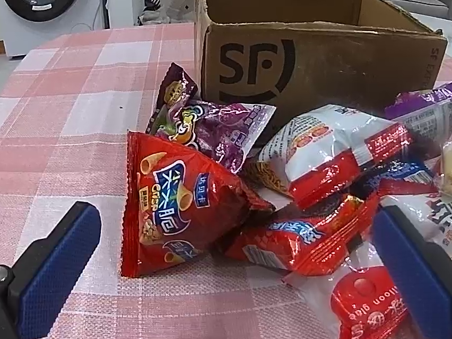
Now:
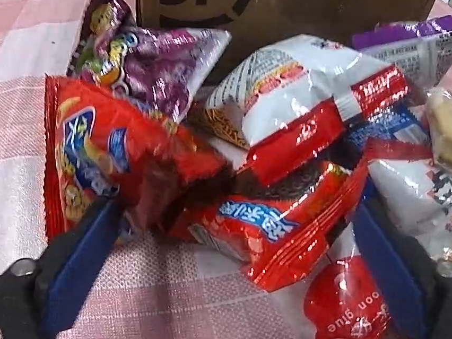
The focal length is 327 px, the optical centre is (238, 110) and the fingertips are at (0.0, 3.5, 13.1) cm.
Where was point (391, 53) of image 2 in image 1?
[415, 119]
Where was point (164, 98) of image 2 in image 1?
[223, 157]
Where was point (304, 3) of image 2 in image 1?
[330, 80]
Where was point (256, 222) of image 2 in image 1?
[296, 231]
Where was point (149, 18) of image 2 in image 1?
[211, 93]
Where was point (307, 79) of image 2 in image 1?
[332, 136]
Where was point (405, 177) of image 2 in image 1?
[408, 205]
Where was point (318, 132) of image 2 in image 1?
[339, 173]
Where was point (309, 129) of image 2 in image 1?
[332, 171]
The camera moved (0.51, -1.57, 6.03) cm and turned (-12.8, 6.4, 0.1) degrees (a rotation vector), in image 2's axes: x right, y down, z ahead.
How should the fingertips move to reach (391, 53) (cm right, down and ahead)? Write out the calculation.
In image 1: (415, 119)
Lens distortion: too large to triangulate
Depth ≈ 19.4 cm
Right of the camera ≈ 10.0 cm
Down from the camera ≈ -3.7 cm
Offset = (right, down, depth) − fingertips = (10.0, -3.7, 19.4) − (0.0, 3.5, 13.1) = (10.0, -7.2, 6.3) cm
Would the fingertips close on that exact spot? no
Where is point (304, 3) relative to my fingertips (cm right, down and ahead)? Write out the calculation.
In image 1: (330, 80)
Lens distortion: small
Corrected for the turn = (330, 80) rotated by (12.8, -6.4, -0.1) degrees = (295, 5)
Shift in x = 295 − 304 = -9 px, too small to triangulate
Depth ≈ 21.2 cm
Right of the camera ≈ 4.5 cm
Down from the camera ≈ -7.3 cm
Offset = (right, down, depth) − fingertips = (4.5, -7.3, 21.2) − (0.0, 3.5, 13.1) = (4.5, -10.8, 8.1) cm
Would the fingertips close on that exact spot? no
